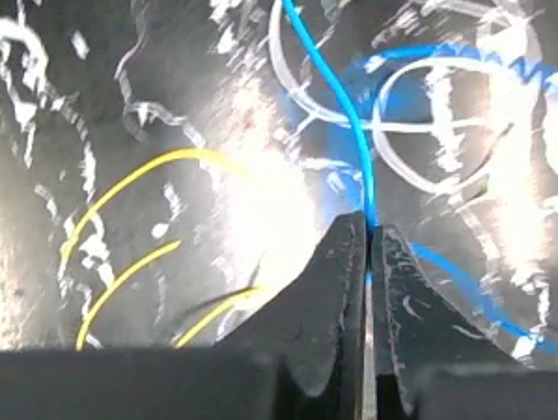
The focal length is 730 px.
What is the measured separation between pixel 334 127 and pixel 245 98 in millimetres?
48

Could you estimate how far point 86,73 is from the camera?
0.351 m

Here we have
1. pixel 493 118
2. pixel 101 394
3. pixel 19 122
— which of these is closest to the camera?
pixel 101 394

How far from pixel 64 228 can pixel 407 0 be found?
0.204 m

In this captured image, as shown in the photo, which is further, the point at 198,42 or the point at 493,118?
the point at 493,118

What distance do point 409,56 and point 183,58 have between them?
0.380 feet

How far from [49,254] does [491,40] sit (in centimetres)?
25.0

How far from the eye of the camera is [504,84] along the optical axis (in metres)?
0.387

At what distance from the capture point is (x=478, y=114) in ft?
1.272

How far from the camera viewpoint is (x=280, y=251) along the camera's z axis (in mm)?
383

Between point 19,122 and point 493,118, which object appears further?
point 493,118

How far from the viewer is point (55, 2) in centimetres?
34.2

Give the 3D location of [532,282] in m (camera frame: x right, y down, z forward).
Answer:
(0.148, 0.043, 0.414)

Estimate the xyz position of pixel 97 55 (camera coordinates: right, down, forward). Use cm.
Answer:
(-8.4, -7.3, 35.0)

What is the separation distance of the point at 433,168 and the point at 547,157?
70 millimetres

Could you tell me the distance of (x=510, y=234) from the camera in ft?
1.329

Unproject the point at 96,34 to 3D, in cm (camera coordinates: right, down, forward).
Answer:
(-8.4, -8.2, 34.8)

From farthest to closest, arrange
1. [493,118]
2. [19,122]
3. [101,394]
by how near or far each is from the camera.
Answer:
1. [493,118]
2. [19,122]
3. [101,394]

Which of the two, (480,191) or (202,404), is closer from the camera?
(202,404)

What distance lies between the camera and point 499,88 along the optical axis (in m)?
0.387

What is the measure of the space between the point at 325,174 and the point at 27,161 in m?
0.142

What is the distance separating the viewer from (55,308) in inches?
14.57

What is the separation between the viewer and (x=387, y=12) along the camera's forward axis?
368 mm
